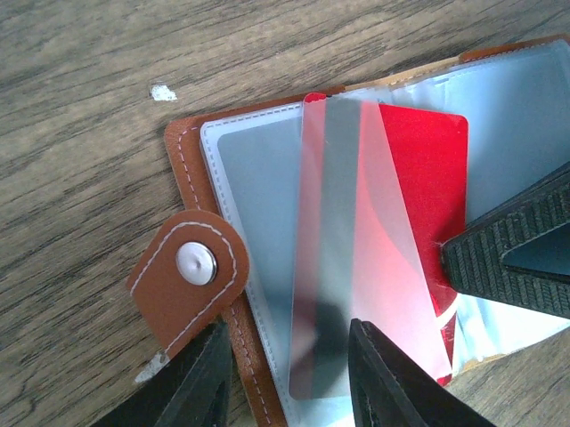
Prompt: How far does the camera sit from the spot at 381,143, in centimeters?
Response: 10.3

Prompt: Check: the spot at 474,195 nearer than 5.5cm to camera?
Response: no

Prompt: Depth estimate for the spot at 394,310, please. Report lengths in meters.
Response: 0.101

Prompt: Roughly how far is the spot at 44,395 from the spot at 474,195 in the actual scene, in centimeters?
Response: 13.3

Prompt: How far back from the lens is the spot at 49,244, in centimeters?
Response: 8.7

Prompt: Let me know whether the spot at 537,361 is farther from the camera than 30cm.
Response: no

